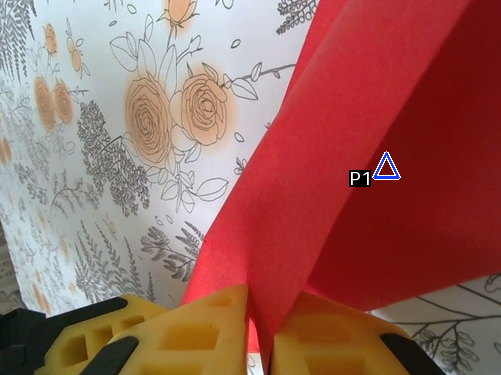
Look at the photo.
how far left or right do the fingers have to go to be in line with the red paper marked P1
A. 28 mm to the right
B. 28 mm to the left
A
